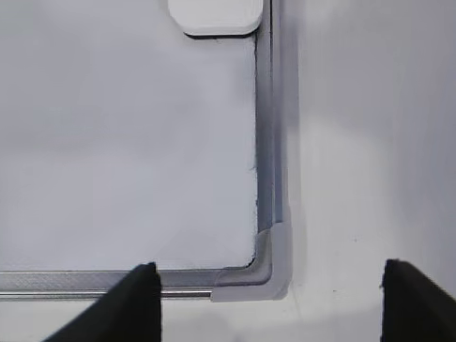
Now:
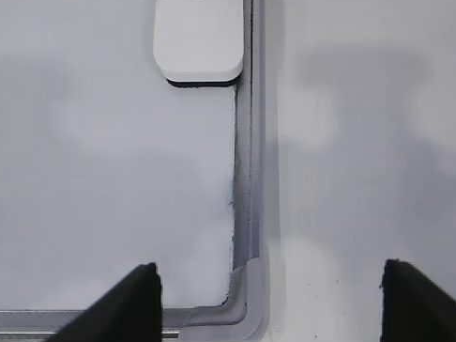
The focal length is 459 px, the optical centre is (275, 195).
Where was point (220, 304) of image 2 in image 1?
[246, 265]
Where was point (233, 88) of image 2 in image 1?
[252, 39]
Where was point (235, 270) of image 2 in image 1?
[259, 233]
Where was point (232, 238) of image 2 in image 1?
[255, 201]
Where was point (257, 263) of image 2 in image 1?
[280, 227]
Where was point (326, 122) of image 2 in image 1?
[349, 76]
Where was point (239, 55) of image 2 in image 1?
[258, 10]
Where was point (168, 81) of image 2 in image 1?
[185, 34]
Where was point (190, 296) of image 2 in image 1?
[218, 257]
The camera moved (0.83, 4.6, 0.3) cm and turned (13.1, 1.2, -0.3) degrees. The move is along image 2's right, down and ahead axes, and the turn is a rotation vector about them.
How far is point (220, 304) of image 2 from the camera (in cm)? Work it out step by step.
Same point in image 1: (246, 265)
Lens distortion: small
Without the rotation = (246, 265) rotated by (-13.1, -1.2, 0.3) degrees = (233, 378)
Parallax in y = 378 - 304 = 74 px
Pixels from centre = 378 - 195 = 183 px
Depth = (focal length * move down - pixels from centre * move ahead) / parallax = (459 * 4.6 - 183 * 0.3) / 74 = (2111.4 - 54.9) / 74 = 2056.5 / 74 = 27.8 cm
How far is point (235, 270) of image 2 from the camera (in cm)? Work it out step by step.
Same point in image 1: (259, 233)
Lens distortion: small
Without the rotation = (259, 233) rotated by (-13.1, -1.2, 0.3) degrees = (248, 343)
Parallax in y = 343 - 270 = 73 px
Pixels from centre = 343 - 195 = 148 px
Depth = (focal length * move down - pixels from centre * move ahead) / parallax = (459 * 4.6 - 148 * 0.3) / 73 = (2111.4 - 44.4) / 73 = 2067 / 73 = 28.3 cm
